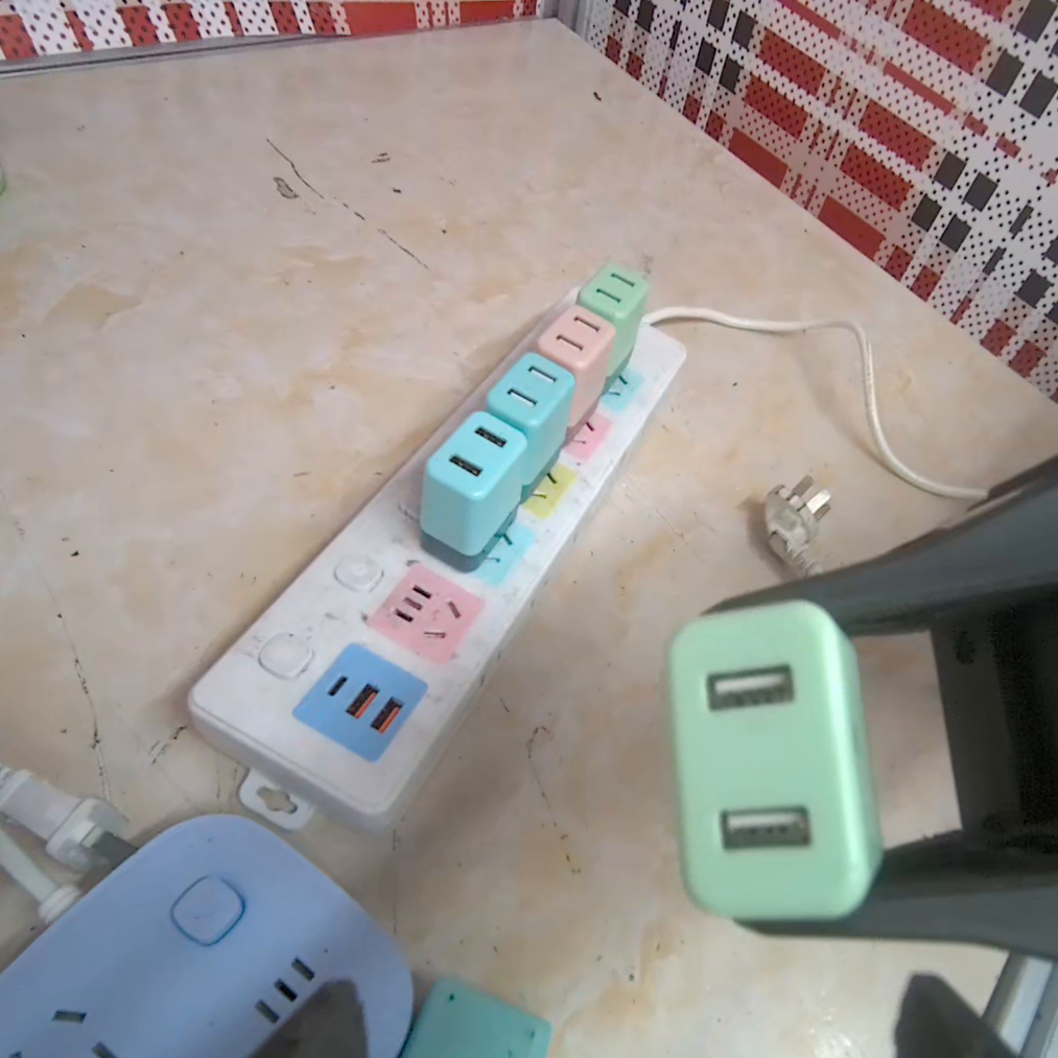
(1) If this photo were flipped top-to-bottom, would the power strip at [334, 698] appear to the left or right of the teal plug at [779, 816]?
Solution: left
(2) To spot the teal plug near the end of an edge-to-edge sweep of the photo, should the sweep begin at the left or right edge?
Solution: left
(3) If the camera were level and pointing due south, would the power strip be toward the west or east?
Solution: east
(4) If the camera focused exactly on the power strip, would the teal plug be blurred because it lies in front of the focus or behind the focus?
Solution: in front of the focus
